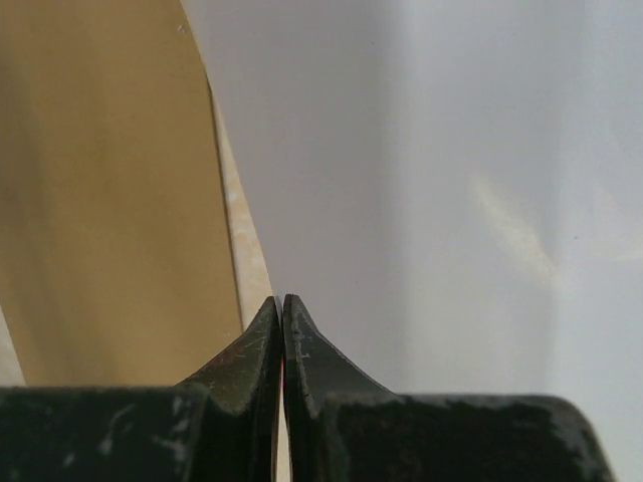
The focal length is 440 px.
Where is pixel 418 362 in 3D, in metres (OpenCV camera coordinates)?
(0.061, 0.077, 0.278)

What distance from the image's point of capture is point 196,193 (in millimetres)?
300

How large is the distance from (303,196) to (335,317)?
84mm

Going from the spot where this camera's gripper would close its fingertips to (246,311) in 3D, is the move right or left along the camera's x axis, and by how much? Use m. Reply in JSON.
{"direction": "left", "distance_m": 0.042}

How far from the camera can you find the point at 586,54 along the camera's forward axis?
7.84 inches

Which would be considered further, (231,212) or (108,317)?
(108,317)

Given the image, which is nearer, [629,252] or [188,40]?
[629,252]

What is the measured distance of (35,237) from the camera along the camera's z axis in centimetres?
38.2

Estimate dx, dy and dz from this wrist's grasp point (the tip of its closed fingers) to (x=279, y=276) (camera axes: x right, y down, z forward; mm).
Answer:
(-16, 3, 148)

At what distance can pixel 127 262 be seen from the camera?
0.347m

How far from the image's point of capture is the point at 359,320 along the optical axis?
11.19 inches

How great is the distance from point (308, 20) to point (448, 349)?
0.680 ft

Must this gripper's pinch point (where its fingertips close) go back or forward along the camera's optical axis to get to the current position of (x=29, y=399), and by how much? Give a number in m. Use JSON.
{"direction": "back", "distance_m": 0.117}

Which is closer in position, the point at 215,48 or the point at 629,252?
the point at 629,252

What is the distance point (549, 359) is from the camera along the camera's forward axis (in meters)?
0.248

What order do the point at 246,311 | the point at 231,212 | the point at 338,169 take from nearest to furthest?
the point at 338,169 < the point at 231,212 < the point at 246,311

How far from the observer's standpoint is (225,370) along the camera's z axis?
8.3 cm

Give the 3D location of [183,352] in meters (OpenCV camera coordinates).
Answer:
(-0.116, 0.094, 0.356)

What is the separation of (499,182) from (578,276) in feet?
0.206

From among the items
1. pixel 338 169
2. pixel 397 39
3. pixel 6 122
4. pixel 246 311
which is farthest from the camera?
pixel 6 122

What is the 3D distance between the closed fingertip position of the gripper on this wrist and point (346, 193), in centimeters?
12.6

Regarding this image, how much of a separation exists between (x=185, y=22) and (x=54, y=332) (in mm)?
330

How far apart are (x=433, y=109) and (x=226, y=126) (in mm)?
128

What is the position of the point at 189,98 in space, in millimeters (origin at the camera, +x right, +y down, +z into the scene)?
(-87, -93, 279)

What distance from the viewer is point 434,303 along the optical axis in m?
0.262

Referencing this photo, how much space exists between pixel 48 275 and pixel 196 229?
19.0 centimetres

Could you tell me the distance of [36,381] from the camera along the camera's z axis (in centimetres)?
46.1
